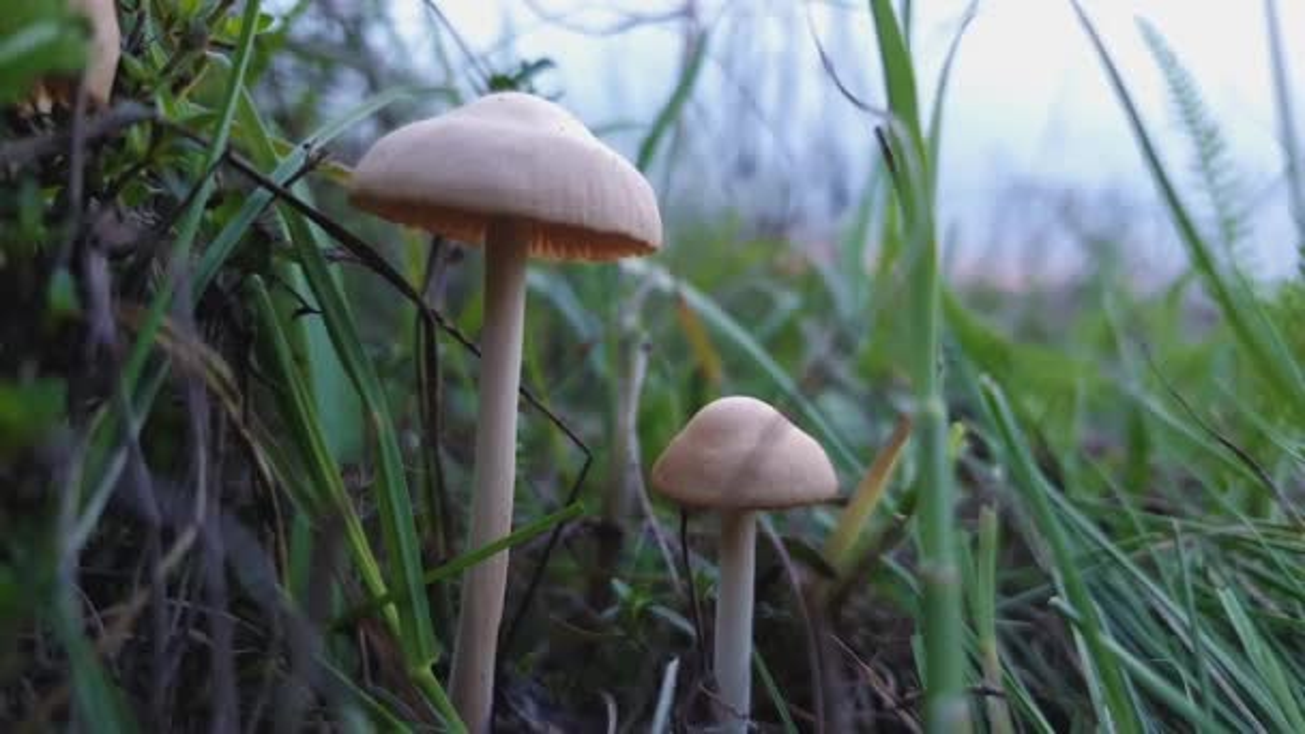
Depth to the fern frond, please. Use a full sentence.
=> The distance from the camera to the fern frond is 0.274 m.
how far away is the pale tan cap at pixel 511,181 from the camera in this shot
Use a full sentence.
=> In camera coordinates, the pale tan cap at pixel 511,181 has a depth of 0.193 m.
What's the camera's distance to the spot at pixel 247,305? Use a full sentence.
=> The spot at pixel 247,305 lies at roughly 0.214 m from the camera.
Which is closer: the spot at pixel 1213,189, the spot at pixel 456,155? Use a full sentence.
=> Of the spot at pixel 1213,189 and the spot at pixel 456,155, the lower depth value goes to the spot at pixel 456,155.
Is the spot at pixel 232,329 more distant from the camera than 0.4 m? Write 1 for yes and 0 for no.
=> 0
